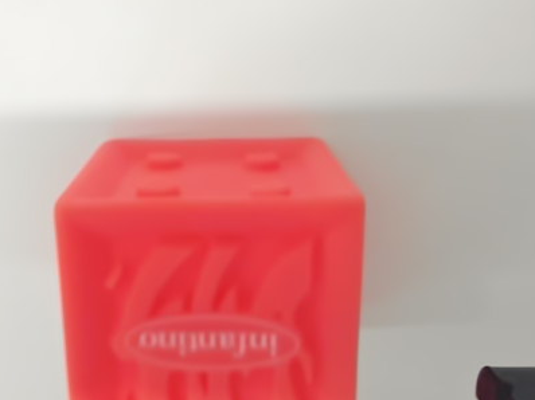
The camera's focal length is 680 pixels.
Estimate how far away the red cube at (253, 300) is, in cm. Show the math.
Physical size ≈ 5.3 cm
Opposite edges: (63, 300), (359, 300)
Size in pixels = 359 - 63 = 296 px
Depth = focal length × physical size / size in pixels = 680 × 5.3 / 296 = 12.2 cm
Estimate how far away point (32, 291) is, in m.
0.176
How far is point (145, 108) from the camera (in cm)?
16.2
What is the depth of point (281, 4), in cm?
15.5
